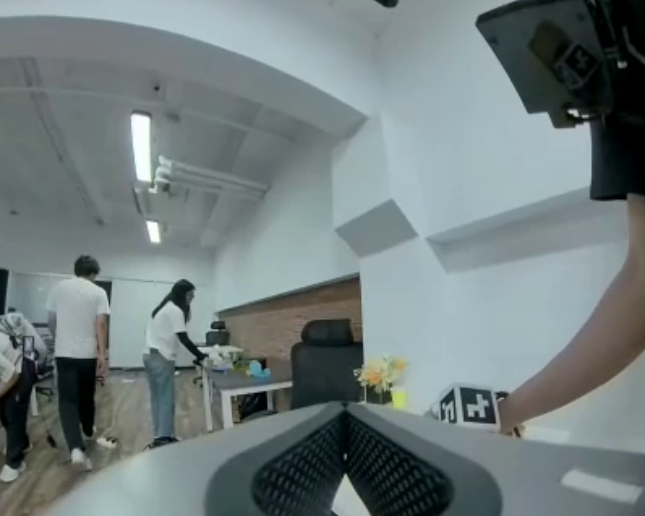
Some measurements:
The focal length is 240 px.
Next: the point at (161, 278) or the point at (258, 120), which is closer to the camera?
the point at (258, 120)
Next: the point at (156, 124) or the point at (133, 245), which is closer to the camera?
the point at (156, 124)
Next: the point at (133, 278) or the point at (166, 195), which is closer to the camera?
the point at (166, 195)
Estimate the true distance between the point at (161, 278) and the point at (273, 127). Give it in m.
4.21 m
Say how far the point at (133, 278) is from the point at (156, 124). Give it in m.
3.56 m
I'd like to know the distance between the point at (133, 245) and the point at (166, 195). Give it in m.
2.52 m
distance from camera to the point at (273, 127) in m?
2.44 m
